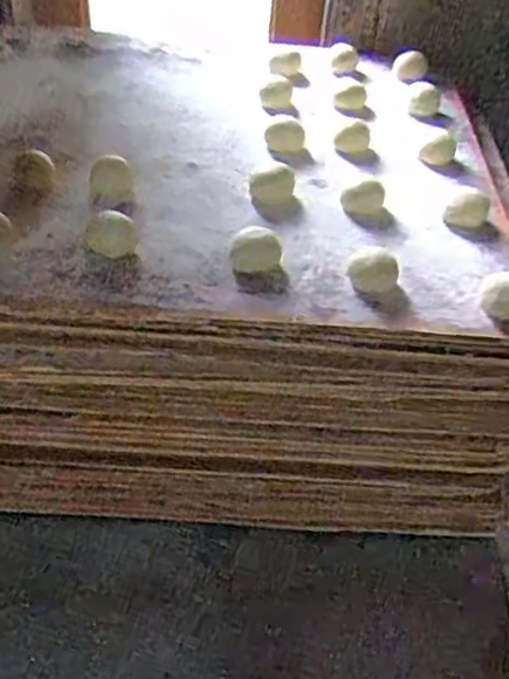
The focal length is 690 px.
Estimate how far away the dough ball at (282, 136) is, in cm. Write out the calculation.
Opposite edges: (264, 136), (305, 136)
Real size ≈ 3.4 cm
Size in pixels = 305 − 264 = 41 px
Depth = focal length × real size / size in pixels = 690 × 3.4 / 41 = 57.2 cm
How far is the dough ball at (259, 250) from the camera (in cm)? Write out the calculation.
Opposite edges: (229, 251), (282, 251)
Real size ≈ 3.5 cm
Size in pixels = 282 − 229 = 53 px
Depth = focal length × real size / size in pixels = 690 × 3.5 / 53 = 45.6 cm
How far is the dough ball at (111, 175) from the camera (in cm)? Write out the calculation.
Opposite edges: (111, 154), (111, 203)
Real size ≈ 3.6 cm
Size in pixels = 203 − 154 = 49 px
Depth = focal length × real size / size in pixels = 690 × 3.6 / 49 = 50.7 cm
